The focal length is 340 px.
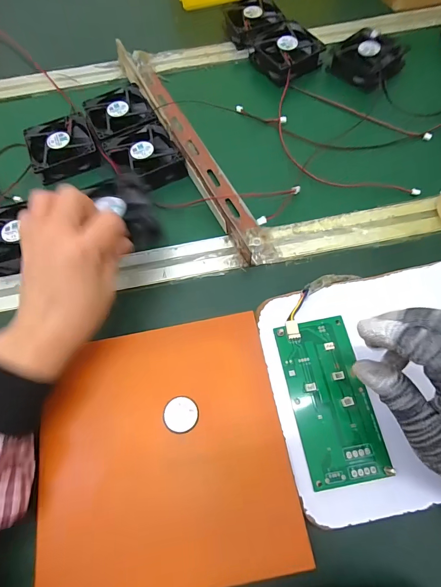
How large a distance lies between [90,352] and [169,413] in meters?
0.087

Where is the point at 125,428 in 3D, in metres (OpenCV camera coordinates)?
(-0.081, 0.116, 0.293)

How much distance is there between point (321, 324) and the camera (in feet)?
1.045

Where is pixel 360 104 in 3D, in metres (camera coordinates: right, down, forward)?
(0.200, -0.271, 0.490)

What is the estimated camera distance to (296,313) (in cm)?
32.4

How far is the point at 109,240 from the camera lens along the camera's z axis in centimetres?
28.1

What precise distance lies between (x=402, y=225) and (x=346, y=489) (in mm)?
275

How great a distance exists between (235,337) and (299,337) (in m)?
0.059

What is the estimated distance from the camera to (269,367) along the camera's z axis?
0.307m

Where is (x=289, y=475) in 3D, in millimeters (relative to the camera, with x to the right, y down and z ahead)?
(55, 145, 273)

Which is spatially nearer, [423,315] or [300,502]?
[423,315]

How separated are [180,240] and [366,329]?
292 mm

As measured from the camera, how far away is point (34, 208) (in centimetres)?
26.0

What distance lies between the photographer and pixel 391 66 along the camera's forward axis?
47.6 cm

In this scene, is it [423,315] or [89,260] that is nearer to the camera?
[423,315]

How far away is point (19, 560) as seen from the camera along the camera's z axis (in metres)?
0.253

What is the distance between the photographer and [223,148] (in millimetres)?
558

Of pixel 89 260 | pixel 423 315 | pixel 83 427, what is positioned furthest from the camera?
pixel 83 427

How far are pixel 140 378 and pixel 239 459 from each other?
10.9 cm

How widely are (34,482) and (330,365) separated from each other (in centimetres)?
26.0

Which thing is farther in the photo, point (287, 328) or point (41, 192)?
point (287, 328)

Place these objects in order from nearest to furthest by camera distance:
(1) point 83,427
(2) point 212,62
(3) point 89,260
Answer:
(3) point 89,260
(1) point 83,427
(2) point 212,62

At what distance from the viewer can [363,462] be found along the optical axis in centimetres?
27.3
